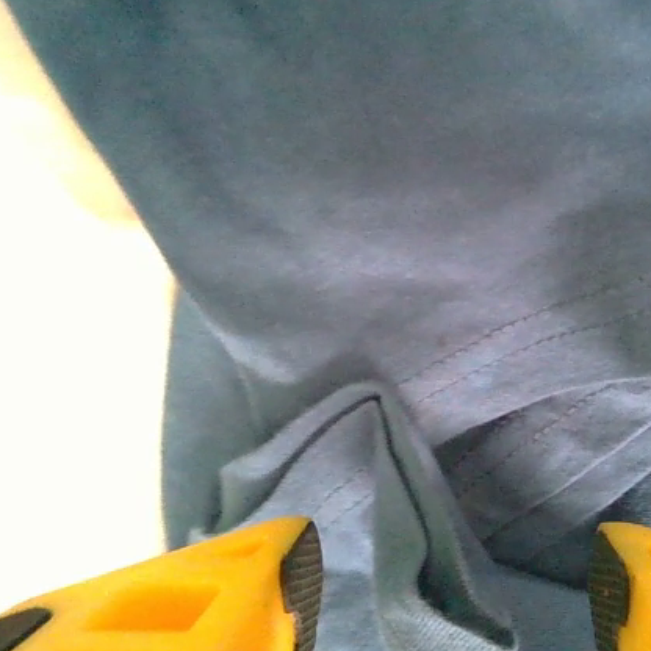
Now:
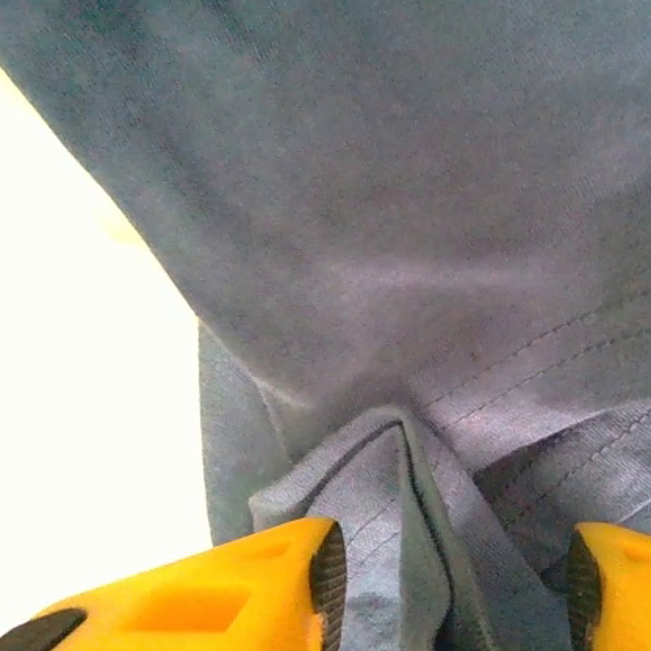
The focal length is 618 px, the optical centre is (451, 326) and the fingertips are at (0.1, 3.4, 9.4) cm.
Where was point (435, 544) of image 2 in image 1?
[413, 500]
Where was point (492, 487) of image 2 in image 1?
[444, 463]
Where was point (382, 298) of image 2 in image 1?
[363, 285]
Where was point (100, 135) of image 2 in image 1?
[112, 113]
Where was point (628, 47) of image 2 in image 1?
[597, 93]
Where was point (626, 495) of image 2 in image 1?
[562, 469]
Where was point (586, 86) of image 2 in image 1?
[558, 120]
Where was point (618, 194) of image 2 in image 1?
[578, 211]
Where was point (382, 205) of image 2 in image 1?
[374, 203]
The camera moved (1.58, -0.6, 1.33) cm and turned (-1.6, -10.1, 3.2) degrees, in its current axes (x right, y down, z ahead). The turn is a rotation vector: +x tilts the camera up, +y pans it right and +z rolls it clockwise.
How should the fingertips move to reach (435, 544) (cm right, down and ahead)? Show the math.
In image 1: (413, 500)
Lens distortion: small
Corrected for the turn = (413, 500) rotated by (1.6, 10.1, -3.2) degrees = (531, 481)
Parallax in x = 531 - 435 = 96 px
Pixels from centre = 531 - 451 = 80 px
Depth = (focal length * move right - pixels from centre * move ahead) / parallax = (618 * 1.58 - 80 * 1.33) / 96 = (976.44 - 106.4) / 96 = 870.04 / 96 = 9.1 cm
Right of the camera = (x - centre x) * depth / focal length = (435 - 451) * 9.1 / 618 = -0.2 cm
Down from the camera = (y - centre y) * depth / focal length = (544 - 326) * 9.1 / 618 = 3.2 cm
Offset = (right, down, depth) - fingertips = (-0.2, 3.2, 9.1) - (0.1, 3.4, 9.4) = (-0.3, -0.2, -0.3) cm
Is that point where the fingertips would close? yes
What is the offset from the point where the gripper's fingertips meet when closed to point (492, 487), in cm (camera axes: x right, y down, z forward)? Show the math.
In image 1: (444, 463)
Lens distortion: small
Corrected for the turn = (444, 463) rotated by (1.6, 10.1, -3.2) degrees = (561, 444)
Parallax in x = 561 - 492 = 69 px
Pixels from centre = 561 - 451 = 110 px
Depth = (focal length * move right - pixels from centre * move ahead) / parallax = (618 * 1.58 - 110 * 1.33) / 69 = (976.44 - 146.3) / 69 = 830.14 / 69 = 12.0 cm
Right of the camera = (x - centre x) * depth / focal length = (492 - 451) * 12.0 / 618 = 0.8 cm
Down from the camera = (y - centre y) * depth / focal length = (487 - 326) * 12.0 / 618 = 3.1 cm
Offset = (right, down, depth) - fingertips = (0.8, 3.1, 12.0) - (0.1, 3.4, 9.4) = (0.7, -0.3, 2.6) cm
Is that point where the fingertips would close? no
